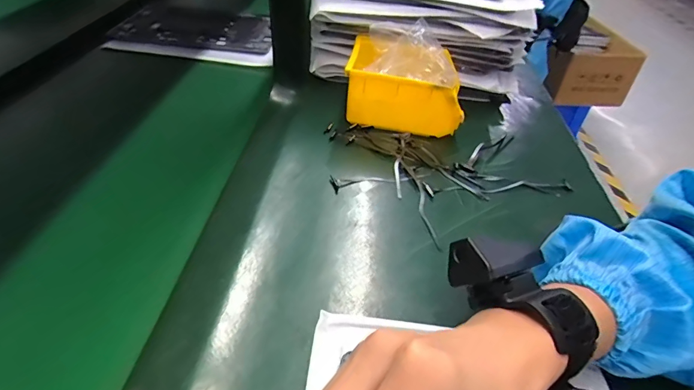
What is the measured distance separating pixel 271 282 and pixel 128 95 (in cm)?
48.3

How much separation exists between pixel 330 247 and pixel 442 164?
17.3 cm

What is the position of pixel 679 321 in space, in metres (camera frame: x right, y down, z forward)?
(0.200, 0.076, 0.248)

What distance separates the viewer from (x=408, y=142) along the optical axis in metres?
0.466

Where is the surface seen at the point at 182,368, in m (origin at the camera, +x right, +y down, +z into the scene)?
(-0.103, 0.108, 0.259)

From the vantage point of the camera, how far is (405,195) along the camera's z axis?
1.325 feet

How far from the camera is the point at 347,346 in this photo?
0.917 feet

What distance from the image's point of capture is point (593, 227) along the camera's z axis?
283 millimetres

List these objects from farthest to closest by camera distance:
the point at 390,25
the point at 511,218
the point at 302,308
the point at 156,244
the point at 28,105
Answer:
the point at 28,105 → the point at 390,25 → the point at 511,218 → the point at 156,244 → the point at 302,308

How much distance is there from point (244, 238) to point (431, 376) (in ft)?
0.694

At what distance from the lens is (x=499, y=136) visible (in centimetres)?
50.6

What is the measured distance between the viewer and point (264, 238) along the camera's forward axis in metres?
0.339

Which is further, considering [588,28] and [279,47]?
[588,28]

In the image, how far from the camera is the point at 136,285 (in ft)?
1.123

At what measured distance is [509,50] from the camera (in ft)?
1.737

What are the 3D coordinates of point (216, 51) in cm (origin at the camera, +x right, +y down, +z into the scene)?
(-19.7, -21.7, 61.8)

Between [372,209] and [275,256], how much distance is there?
10.5 cm

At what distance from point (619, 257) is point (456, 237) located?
0.126 meters

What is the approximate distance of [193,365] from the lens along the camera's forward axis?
26.1 centimetres

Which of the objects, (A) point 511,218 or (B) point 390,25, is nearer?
(A) point 511,218

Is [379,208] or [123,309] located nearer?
[123,309]

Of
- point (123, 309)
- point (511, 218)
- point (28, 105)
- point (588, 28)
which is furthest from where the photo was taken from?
point (588, 28)

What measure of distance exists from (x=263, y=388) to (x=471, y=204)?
0.829 ft
